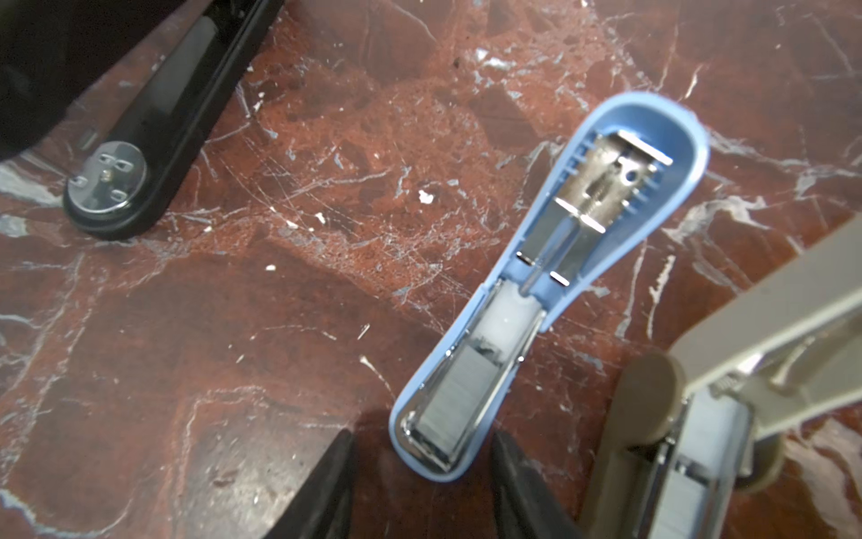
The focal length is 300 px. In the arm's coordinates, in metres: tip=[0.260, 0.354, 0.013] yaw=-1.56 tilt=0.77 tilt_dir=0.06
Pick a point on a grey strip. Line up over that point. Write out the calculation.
Grey strip: at (455, 401)
Going straight down, the gripper lands at: (416, 445)
Gap right in the image ≈ 0.012 m
Gap up in the image ≈ 0.013 m
Image right, in the arm's axes = (cos(yaw), sin(yaw)) = (cos(-1.56), sin(-1.56)) = (0.011, -1.000)
Image up, in the arm's axes = (-sin(yaw), cos(yaw)) = (1.000, 0.011)
Move = gap right × image right + gap up × image up = 0.012 × (0.011, -1.000) + 0.013 × (1.000, 0.011) = (0.013, -0.012) m
Target = tip + move = (0.260, 0.354) + (0.013, -0.012) = (0.273, 0.342) m
Distance to move = √(0.013² + (-0.012)²) = 0.018 m
Already lined up (within 0.02 m)? 0.018 < 0.02, so yes
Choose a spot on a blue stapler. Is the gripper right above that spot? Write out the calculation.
Blue stapler: at (517, 317)
Going straight down, the gripper lands at: (416, 445)
Gap right in the image ≈ 0.032 m
Gap up in the image ≈ 0.036 m
Image right, in the arm's axes = (cos(yaw), sin(yaw)) = (cos(-1.56), sin(-1.56)) = (0.011, -1.000)
Image up, in the arm's axes = (-sin(yaw), cos(yaw)) = (1.000, 0.011)
Move = gap right × image right + gap up × image up = 0.032 × (0.011, -1.000) + 0.036 × (1.000, 0.011) = (0.036, -0.032) m
Target = tip + move = (0.260, 0.354) + (0.036, -0.032) = (0.296, 0.322) m
Distance to move = √(0.036² + (-0.032)²) = 0.048 m
Lined up (within 0.02 m)? 0.048 ≥ 0.02, so no
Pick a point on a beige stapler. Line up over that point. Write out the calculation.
Beige stapler: at (764, 321)
Going straight down, the gripper lands at: (416, 445)
Gap right in the image ≈ 0.080 m
Gap up in the image ≈ 0.030 m
Image right, in the arm's axes = (cos(yaw), sin(yaw)) = (cos(-1.56), sin(-1.56)) = (0.011, -1.000)
Image up, in the arm's axes = (-sin(yaw), cos(yaw)) = (1.000, 0.011)
Move = gap right × image right + gap up × image up = 0.080 × (0.011, -1.000) + 0.030 × (1.000, 0.011) = (0.031, -0.080) m
Target = tip + move = (0.260, 0.354) + (0.031, -0.080) = (0.291, 0.274) m
Distance to move = √(0.031² + (-0.080)²) = 0.086 m
Already lined up (within 0.02 m)? 0.086 ≥ 0.02, so no
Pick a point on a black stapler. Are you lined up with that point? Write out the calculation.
Black stapler: at (158, 121)
Going straight down, the gripper lands at: (416, 445)
Gap right in the image ≈ -0.104 m
Gap up in the image ≈ 0.112 m
Image right, in the arm's axes = (cos(yaw), sin(yaw)) = (cos(-1.56), sin(-1.56)) = (0.011, -1.000)
Image up, in the arm's axes = (-sin(yaw), cos(yaw)) = (1.000, 0.011)
Move = gap right × image right + gap up × image up = -0.104 × (0.011, -1.000) + 0.112 × (1.000, 0.011) = (0.111, 0.105) m
Target = tip + move = (0.260, 0.354) + (0.111, 0.105) = (0.371, 0.459) m
Distance to move = √(0.111² + 0.105²) = 0.153 m
Lined up (within 0.02 m)? 0.153 ≥ 0.02, so no
